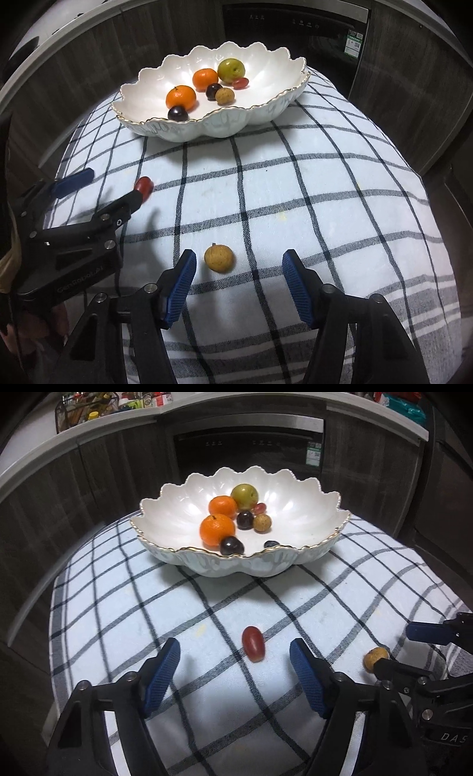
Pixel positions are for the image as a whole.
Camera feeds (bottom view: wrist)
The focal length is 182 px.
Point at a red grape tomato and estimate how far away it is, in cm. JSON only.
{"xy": [253, 647], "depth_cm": 13.5}
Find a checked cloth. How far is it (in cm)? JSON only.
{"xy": [123, 605], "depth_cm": 18.1}
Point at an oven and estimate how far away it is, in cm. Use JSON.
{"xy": [251, 448], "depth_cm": 47.4}
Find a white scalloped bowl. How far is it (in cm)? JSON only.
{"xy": [183, 533], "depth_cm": 25.3}
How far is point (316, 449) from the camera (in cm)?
38.1
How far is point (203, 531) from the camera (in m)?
0.208
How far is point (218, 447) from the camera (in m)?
0.512
